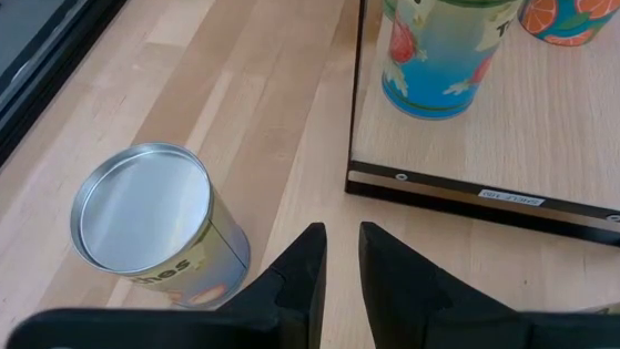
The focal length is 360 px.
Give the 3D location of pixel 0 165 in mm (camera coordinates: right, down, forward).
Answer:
(-261, -8, 297)

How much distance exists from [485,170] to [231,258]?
0.169m

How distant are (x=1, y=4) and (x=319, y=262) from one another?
2.415 meters

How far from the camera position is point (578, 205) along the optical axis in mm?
219

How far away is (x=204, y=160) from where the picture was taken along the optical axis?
0.964 ft

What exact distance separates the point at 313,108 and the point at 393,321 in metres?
0.257

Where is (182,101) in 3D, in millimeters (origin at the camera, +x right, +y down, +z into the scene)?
(-116, -67, 325)

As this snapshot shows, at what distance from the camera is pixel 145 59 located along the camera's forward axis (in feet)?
1.158

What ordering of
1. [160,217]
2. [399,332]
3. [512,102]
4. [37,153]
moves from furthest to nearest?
1. [37,153]
2. [512,102]
3. [160,217]
4. [399,332]

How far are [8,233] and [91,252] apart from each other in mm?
166

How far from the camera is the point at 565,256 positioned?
0.247 m

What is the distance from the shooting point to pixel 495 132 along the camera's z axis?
244mm

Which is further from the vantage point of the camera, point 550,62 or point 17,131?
point 17,131

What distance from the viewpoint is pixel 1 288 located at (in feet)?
0.812

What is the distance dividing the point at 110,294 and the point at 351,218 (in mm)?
176

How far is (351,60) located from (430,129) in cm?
13.1

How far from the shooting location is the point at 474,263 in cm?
24.6

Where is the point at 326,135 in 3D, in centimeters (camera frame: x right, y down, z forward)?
(1.4, -3.2, 30.1)

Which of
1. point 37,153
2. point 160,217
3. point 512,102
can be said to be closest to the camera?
point 160,217

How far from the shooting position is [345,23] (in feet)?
1.204

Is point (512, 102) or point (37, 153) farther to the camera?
point (37, 153)

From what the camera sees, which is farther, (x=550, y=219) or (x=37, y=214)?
(x=37, y=214)

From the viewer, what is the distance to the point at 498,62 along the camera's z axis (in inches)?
10.78
